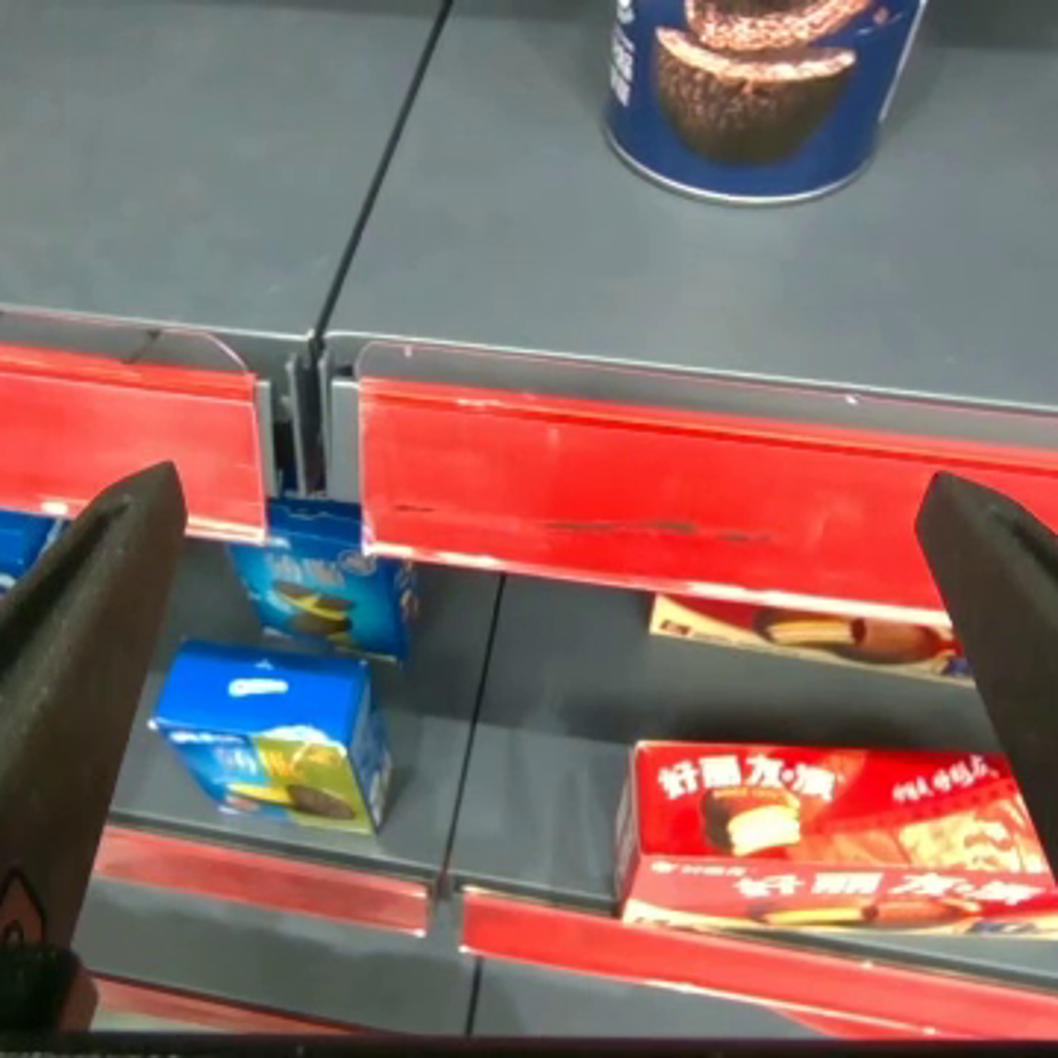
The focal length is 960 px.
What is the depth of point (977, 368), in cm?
18.8
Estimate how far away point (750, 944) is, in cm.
52.1
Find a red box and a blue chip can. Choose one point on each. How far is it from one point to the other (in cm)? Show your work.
Red box: at (792, 839), depth ≈ 45.0 cm
Blue chip can: at (750, 77), depth ≈ 19.9 cm
Gap in the image plane ≈ 25.6 cm
Depth gap = 45.0 − 19.9 = 25.1 cm
Total distance = √(gap in the image plane² + depth gap²) = √(25.6² + 25.1²) = 35.9 cm
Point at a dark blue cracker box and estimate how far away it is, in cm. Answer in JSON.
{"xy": [268, 718], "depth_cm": 47.8}
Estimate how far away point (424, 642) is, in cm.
62.5
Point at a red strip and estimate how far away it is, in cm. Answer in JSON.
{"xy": [868, 1000], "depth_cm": 52.8}
